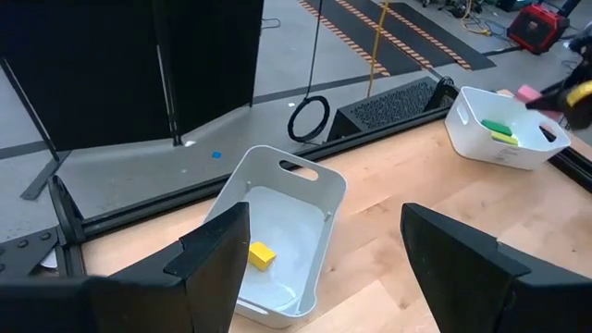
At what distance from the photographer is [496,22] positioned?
4003 mm

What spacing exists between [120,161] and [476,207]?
1522 mm

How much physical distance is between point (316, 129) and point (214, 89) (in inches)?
24.20

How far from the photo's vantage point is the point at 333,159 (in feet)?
1.726

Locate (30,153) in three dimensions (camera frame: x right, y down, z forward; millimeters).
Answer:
(-1270, -78, 1402)

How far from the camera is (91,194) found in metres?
1.322

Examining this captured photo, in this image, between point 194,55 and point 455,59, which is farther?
point 455,59

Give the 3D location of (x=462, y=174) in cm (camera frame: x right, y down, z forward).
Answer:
(31.2, 0.9, 56.8)

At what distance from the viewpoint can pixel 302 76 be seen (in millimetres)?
2280

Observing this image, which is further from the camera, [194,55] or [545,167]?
[194,55]

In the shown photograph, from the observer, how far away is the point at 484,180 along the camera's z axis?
568mm

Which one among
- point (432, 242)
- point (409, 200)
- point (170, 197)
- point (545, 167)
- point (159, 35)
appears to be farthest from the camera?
point (159, 35)

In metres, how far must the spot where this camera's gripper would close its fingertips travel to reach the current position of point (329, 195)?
0.313

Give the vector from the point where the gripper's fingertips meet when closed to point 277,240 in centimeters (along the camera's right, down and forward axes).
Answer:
(-3.9, 7.7, 29.8)

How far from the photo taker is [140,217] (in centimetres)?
38.0

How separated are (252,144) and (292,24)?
1.699 meters

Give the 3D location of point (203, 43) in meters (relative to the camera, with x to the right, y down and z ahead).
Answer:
(-0.430, -0.570, 1.344)

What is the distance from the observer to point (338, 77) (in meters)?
2.402

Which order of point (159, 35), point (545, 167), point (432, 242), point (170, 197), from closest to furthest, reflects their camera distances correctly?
point (432, 242) < point (170, 197) < point (545, 167) < point (159, 35)

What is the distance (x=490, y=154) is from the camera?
0.585m

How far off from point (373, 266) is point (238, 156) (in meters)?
1.305

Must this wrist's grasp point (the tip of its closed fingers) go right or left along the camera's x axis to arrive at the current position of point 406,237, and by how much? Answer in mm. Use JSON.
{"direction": "right", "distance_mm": 27}

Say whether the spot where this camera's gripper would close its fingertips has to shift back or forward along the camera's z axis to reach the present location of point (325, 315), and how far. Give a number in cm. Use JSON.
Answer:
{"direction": "forward", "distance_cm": 24.6}

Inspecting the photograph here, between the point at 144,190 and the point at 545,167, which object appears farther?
the point at 144,190

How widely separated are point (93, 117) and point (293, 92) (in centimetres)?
121.9

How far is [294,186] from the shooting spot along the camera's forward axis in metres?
0.439

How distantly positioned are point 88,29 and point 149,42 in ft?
0.666
